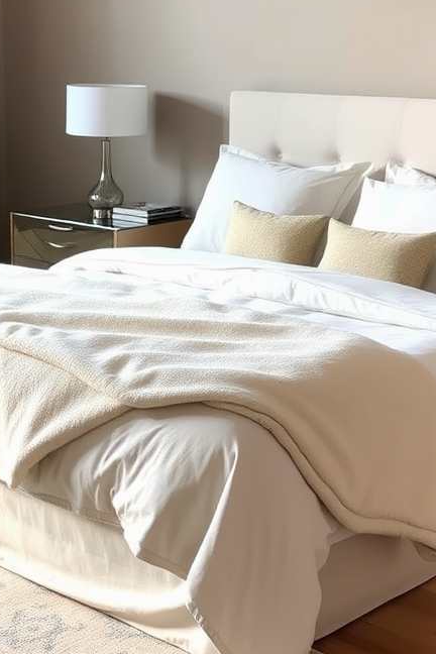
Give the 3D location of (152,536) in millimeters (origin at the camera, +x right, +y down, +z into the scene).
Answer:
(-137, 435, 2581)

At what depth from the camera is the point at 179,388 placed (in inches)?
106

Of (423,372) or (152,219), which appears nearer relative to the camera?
(423,372)

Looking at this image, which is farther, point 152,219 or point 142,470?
point 152,219

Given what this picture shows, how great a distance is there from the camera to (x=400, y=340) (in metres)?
3.25

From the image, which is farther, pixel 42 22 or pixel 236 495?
pixel 42 22

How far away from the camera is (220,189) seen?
4569mm

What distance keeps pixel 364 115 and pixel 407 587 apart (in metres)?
1.97

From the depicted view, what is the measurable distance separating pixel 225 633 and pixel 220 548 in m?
0.17

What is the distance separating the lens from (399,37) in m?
4.47

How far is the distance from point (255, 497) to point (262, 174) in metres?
2.17

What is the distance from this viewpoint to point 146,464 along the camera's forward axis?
2.64 m

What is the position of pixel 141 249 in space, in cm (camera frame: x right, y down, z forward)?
(-27, -28, 434)

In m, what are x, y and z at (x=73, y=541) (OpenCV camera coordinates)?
(-0.34, 0.50, 2.92)

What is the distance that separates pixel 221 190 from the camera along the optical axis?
180 inches

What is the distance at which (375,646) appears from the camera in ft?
9.27

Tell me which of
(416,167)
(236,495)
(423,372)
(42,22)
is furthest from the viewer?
(42,22)

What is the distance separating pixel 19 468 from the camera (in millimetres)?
2836

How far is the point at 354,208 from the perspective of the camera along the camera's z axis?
4.35m

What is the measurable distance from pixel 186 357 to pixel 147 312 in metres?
0.44

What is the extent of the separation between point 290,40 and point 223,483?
9.03ft

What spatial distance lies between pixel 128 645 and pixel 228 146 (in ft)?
8.20

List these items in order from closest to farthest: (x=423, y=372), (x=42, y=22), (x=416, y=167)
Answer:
(x=423, y=372) < (x=416, y=167) < (x=42, y=22)
